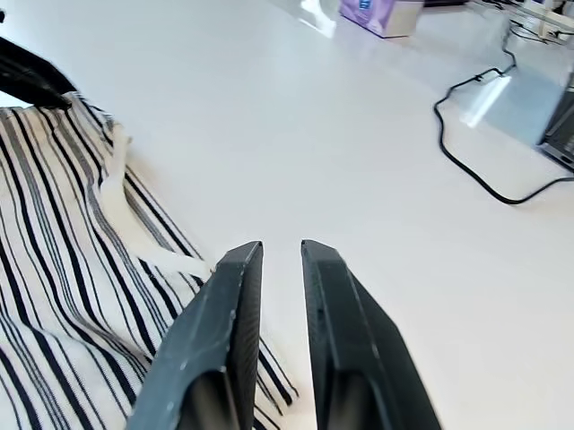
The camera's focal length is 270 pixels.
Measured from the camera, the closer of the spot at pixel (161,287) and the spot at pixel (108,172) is the spot at pixel (161,287).
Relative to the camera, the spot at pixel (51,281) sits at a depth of 0.164 m.
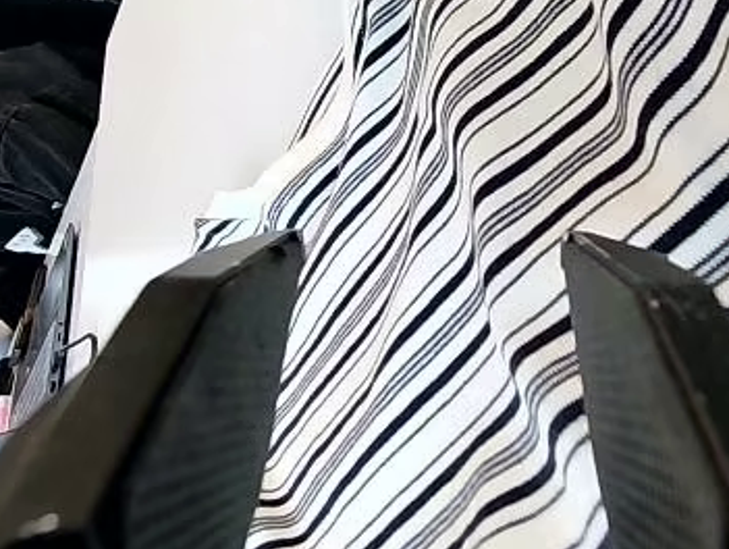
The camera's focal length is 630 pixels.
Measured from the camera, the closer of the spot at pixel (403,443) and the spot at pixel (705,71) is the spot at pixel (705,71).
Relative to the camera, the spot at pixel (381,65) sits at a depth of 0.241 m.
